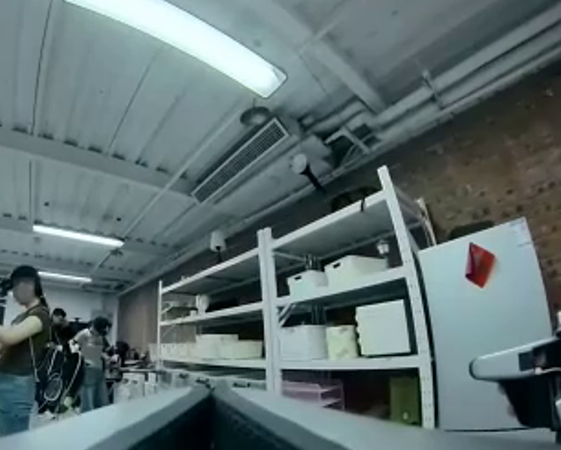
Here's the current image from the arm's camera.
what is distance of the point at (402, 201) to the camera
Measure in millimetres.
1744 millimetres
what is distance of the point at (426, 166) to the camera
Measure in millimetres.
2139 millimetres
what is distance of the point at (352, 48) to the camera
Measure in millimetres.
1869 millimetres
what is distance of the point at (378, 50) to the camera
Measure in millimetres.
1899 millimetres
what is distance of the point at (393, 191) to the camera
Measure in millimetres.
1546 millimetres
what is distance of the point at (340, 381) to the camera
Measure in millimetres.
1698 millimetres
